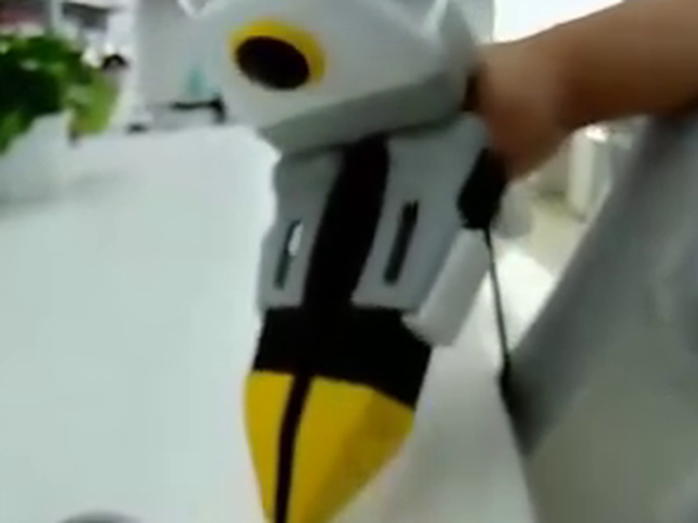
Q1. Range to the spot at x=623, y=337? Reply in plain English.
A1. About 8.3 inches.

Q2. What's the distance from my viewpoint to the spot at x=590, y=358? Reply in plain English.
A2. Somewhere near 8.8 inches.

Q3. What's the range from the camera to the spot at x=573, y=1? Reply in plain English.
A3. Roughly 165.3 inches.

